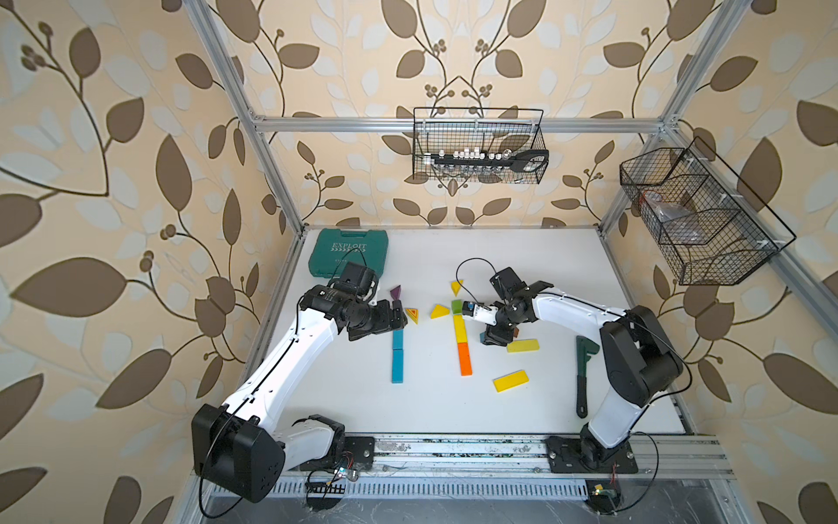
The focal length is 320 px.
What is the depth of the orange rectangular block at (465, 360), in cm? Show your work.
Endpoints: (462, 342), (468, 377)
True size ≈ 9.4 cm
Size in the image = √((468 − 462)² + (377 − 342)²) = 36 px
Distance from the camera = focal length × true size ÷ size in the image = 320 × 9.4 ÷ 36 = 83.6 cm
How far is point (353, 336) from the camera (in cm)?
70.9
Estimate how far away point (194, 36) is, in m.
0.758
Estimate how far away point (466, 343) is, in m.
0.928
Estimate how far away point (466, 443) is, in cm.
77.7
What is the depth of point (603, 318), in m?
0.526
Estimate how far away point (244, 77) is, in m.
0.859
